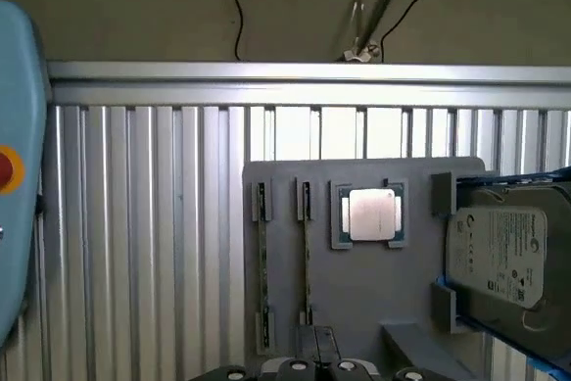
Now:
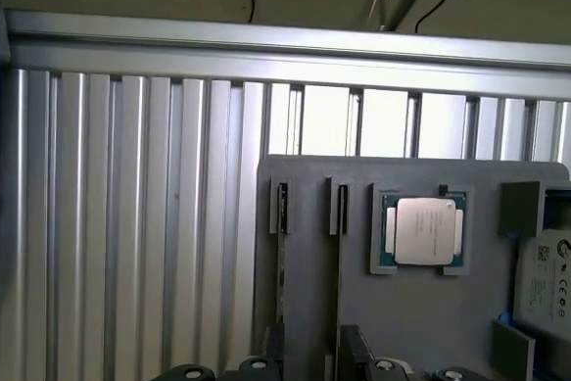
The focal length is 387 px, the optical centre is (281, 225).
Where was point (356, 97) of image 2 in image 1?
[317, 113]
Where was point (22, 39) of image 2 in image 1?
[59, 82]
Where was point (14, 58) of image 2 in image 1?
[54, 98]
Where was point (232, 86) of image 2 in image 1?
[220, 110]
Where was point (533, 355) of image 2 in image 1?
[455, 303]
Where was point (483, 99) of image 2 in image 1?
[415, 110]
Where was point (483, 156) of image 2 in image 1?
[417, 153]
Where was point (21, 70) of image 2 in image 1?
[57, 106]
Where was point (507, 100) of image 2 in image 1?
[434, 110]
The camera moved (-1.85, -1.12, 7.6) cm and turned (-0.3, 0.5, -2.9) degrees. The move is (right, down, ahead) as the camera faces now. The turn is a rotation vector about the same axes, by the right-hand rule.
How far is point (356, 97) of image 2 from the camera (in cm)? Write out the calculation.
Match in image 1: (317, 113)
Lens distortion: small
Corrected for the turn = (317, 113) rotated by (0.3, -0.5, 2.9) degrees = (319, 113)
Disparity in x = 319 - 356 = -37 px
Pixels from centre = 319 - 281 = 38 px
Depth = (focal length * move right - pixels from centre * move ahead) / disparity = (387 * (-1.85) - 38 * 7.6) / (-37) = (-715.95 - 288.8) / (-37) = -1004.75 / (-37) = 27.2 cm
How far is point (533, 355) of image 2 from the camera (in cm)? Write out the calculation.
Match in image 1: (455, 303)
Lens distortion: small
Corrected for the turn = (455, 303) rotated by (0.3, -0.5, 2.9) degrees = (447, 309)
Disparity in x = 447 - 533 = -86 px
Pixels from centre = 447 - 281 = 166 px
Depth = (focal length * move right - pixels from centre * move ahead) / disparity = (387 * (-1.85) - 166 * 7.6) / (-86) = (-715.95 - 1261.6) / (-86) = -1977.55 / (-86) = 23.0 cm
